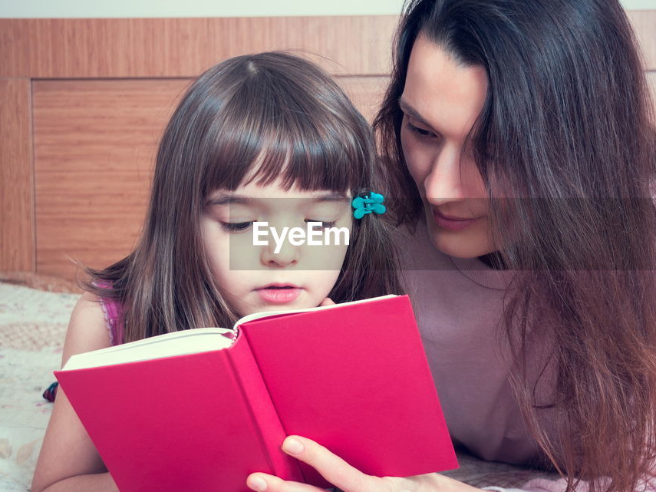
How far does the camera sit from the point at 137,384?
2.23ft

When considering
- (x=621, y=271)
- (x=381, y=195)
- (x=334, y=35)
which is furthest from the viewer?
(x=334, y=35)

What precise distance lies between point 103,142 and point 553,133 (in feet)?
5.71

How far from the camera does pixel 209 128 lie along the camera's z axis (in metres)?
0.92

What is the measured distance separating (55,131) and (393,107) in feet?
4.94

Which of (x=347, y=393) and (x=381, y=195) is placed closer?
(x=347, y=393)

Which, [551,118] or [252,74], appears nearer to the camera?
[551,118]

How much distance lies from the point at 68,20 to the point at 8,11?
0.70ft

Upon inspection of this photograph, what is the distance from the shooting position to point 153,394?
69cm

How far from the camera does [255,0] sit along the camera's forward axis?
2.25 metres

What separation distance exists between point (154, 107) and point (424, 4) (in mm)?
1450

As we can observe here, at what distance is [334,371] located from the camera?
0.70 metres

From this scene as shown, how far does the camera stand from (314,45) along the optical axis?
7.22ft

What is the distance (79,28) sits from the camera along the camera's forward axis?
224cm

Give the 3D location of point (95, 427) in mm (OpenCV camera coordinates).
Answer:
(-217, 169, 714)

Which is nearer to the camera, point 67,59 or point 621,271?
point 621,271

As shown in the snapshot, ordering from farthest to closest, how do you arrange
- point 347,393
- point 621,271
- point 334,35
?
point 334,35 → point 621,271 → point 347,393

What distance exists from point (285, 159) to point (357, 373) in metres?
0.31

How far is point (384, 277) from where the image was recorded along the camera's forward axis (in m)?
1.06

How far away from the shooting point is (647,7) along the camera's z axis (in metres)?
2.17

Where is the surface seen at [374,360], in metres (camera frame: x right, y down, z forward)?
(0.04, 0.11, 0.70)

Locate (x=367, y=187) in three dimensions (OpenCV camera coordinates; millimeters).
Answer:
(55, -80, 1012)

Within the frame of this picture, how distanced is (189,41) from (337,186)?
1453 millimetres
